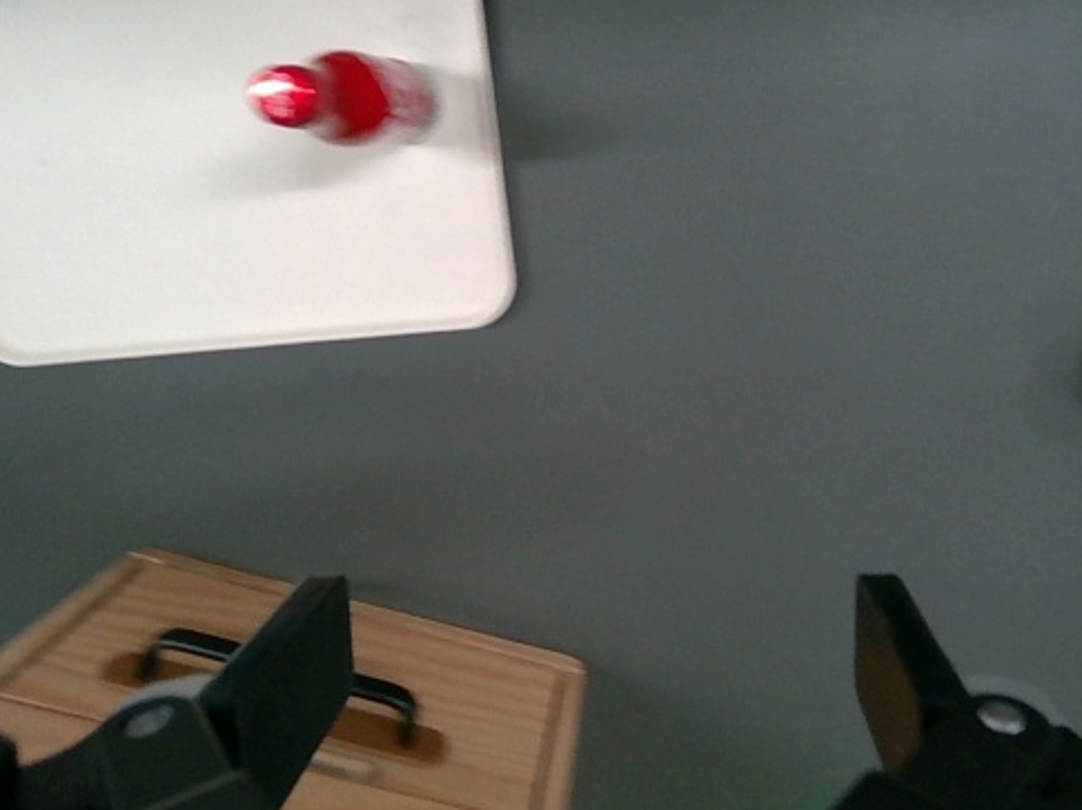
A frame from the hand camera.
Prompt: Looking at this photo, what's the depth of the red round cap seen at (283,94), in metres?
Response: 0.381 m

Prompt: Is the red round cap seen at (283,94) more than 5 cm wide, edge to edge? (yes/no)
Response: No

